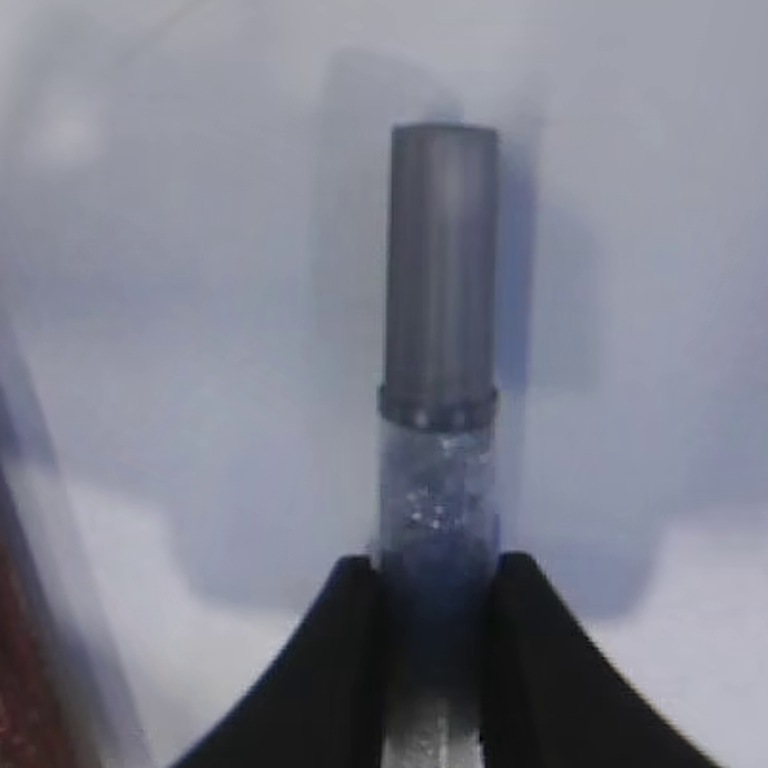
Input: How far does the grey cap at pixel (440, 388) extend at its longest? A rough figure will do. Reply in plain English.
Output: Roughly 0.03 m at its longest.
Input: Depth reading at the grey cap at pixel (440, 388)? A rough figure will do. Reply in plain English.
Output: Around 0.11 m.
